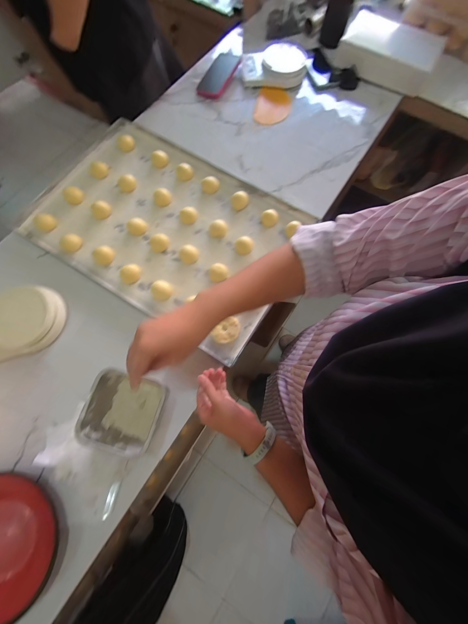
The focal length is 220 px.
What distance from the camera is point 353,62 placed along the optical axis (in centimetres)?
68.3

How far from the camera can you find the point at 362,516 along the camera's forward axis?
6.74 inches

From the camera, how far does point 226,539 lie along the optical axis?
3.706ft

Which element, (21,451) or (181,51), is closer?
(21,451)

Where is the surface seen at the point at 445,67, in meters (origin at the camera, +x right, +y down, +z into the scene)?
(0.669, -0.772, 0.705)

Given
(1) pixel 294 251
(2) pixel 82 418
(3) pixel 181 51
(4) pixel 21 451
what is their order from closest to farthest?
(1) pixel 294 251 → (2) pixel 82 418 → (4) pixel 21 451 → (3) pixel 181 51

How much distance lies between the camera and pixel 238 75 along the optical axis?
0.68 metres

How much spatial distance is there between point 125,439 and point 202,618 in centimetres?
118.7

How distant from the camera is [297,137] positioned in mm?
616

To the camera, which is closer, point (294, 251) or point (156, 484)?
point (294, 251)

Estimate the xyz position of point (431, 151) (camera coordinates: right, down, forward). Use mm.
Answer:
(775, -629, 876)

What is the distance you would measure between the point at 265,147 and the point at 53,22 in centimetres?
49.9

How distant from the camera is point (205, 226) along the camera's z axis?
544 millimetres

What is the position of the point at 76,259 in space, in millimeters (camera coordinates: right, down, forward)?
(-366, -122, 519)

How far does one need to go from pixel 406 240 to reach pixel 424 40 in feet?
3.36

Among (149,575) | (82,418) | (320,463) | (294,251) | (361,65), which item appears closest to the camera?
(320,463)

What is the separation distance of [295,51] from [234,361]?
92.8 centimetres

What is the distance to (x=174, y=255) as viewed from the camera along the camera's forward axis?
0.53 metres

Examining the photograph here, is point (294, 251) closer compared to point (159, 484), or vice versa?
point (294, 251)

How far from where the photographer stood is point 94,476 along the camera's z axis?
375 mm

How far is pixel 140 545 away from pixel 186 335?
3.404 feet

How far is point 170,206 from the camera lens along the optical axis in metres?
0.56

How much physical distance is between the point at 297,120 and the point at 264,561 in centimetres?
185.7
